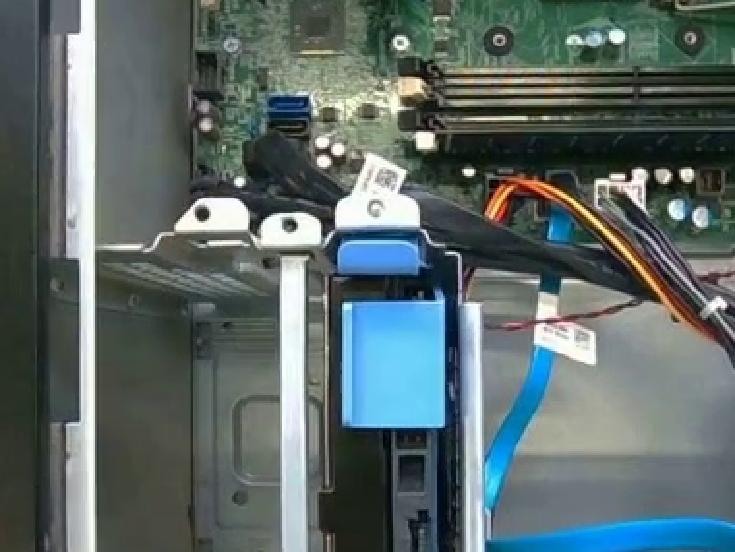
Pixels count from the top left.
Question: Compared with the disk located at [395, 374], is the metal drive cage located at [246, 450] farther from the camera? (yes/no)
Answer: yes

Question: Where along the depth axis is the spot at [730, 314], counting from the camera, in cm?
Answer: 24.0cm

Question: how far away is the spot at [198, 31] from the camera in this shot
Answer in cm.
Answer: 31.3cm

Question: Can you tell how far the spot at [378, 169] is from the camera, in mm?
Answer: 230mm

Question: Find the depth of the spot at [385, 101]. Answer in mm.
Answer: 307mm

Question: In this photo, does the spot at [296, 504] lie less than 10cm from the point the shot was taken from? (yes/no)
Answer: no

